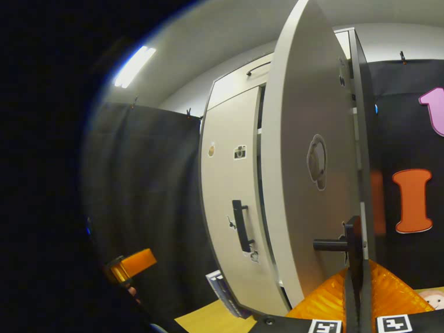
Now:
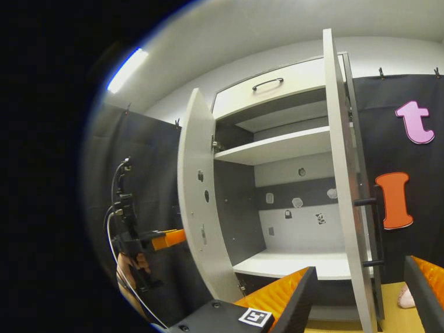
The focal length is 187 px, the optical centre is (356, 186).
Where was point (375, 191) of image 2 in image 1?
[391, 190]
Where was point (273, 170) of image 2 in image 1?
hidden
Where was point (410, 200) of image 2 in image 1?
[430, 202]
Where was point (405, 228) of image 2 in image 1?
[422, 233]
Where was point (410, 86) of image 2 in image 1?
[436, 71]
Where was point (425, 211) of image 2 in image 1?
out of view
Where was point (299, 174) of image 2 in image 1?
hidden
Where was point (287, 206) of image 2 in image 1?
hidden
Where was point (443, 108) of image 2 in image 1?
out of view
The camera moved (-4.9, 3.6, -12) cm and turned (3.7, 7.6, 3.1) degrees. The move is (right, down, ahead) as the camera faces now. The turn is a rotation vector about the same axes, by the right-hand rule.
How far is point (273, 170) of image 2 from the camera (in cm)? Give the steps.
In image 1: hidden, so can't triangulate
Depth ~ 82.5 cm
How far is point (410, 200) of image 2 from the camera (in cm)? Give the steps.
In image 1: (430, 202)
Lens distortion: too large to triangulate
Depth ~ 95.2 cm
